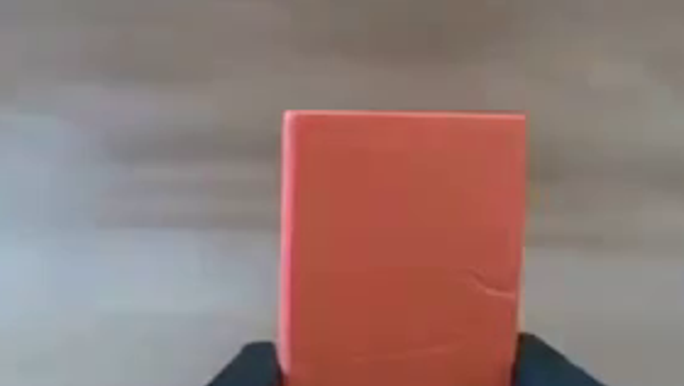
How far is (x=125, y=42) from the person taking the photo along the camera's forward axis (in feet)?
0.50

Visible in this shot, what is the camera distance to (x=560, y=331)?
0.464 feet

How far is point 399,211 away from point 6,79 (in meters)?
0.10

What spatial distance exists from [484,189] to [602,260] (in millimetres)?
58

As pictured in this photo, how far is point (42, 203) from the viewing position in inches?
6.12

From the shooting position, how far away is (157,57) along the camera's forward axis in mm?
151

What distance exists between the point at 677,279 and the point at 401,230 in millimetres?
71

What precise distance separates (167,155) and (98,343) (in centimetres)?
4.0

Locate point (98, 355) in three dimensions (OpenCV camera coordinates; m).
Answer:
(-0.049, 0.033, 0.155)

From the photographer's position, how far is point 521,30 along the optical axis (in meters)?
0.14

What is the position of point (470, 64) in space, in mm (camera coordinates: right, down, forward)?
(22, -22, 142)

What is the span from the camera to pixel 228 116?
0.15m

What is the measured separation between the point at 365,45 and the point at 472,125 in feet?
0.19

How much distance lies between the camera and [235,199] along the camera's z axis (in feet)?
0.49

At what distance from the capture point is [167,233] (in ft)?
0.50

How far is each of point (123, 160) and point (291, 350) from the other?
7.8 cm

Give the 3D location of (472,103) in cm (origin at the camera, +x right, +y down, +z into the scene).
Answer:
(2.3, -1.5, 14.2)

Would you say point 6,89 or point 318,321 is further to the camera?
point 6,89

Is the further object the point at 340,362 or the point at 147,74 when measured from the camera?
the point at 147,74

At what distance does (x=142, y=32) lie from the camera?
0.495 ft
